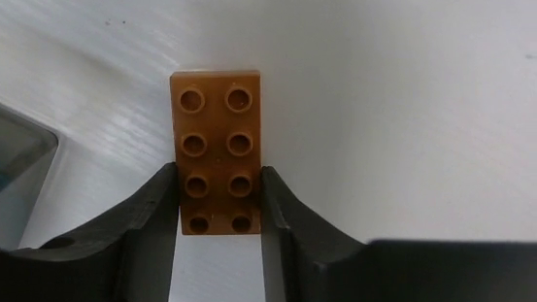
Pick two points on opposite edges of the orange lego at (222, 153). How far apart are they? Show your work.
Actual size: about 3.0 cm
Edge pixels: (176, 153), (259, 153)
Size in the image = 259 - 176 = 83 px
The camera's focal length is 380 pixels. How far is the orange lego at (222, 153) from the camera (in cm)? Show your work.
Distance from the camera = focal length * actual size / size in the image = 380 * 3.0 / 83 = 13.7 cm
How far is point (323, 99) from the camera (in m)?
0.141
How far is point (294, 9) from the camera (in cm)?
13.1
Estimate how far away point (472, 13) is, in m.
0.131
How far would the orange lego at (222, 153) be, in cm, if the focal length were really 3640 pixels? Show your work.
Distance from the camera = focal length * actual size / size in the image = 3640 * 3.0 / 83 = 131.6 cm
